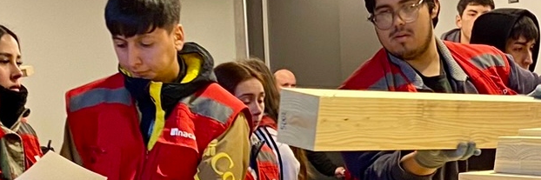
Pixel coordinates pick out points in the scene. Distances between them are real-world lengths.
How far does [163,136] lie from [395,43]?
0.66 m

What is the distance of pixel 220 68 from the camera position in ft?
16.4

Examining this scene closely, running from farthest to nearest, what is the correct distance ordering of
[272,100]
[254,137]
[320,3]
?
[320,3] → [272,100] → [254,137]

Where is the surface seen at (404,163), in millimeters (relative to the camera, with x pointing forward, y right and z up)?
(2703, 328, -178)

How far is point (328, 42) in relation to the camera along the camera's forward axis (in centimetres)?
1002

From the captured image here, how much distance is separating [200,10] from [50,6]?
1562 mm

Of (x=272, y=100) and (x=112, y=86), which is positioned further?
(x=272, y=100)

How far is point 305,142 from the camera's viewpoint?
2255 mm

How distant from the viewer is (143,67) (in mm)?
2885

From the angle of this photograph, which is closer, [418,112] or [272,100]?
[418,112]

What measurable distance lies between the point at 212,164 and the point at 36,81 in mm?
6921

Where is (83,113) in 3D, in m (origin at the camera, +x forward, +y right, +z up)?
(2.91, -0.48, -0.06)

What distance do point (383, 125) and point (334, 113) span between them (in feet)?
0.57

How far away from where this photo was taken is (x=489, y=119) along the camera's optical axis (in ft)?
8.55

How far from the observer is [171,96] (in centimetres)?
288

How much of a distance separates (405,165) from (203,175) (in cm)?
51

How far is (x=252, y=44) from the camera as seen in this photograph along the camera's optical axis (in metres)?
11.0

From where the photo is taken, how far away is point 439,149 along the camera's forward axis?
8.33 ft

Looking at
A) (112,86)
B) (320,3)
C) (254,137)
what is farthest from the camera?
(320,3)

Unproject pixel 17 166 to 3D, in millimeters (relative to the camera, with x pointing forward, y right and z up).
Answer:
(3058, -689, -209)

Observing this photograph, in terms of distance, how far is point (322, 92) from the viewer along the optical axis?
7.51 feet

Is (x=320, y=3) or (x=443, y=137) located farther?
(x=320, y=3)

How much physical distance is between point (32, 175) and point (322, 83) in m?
7.82
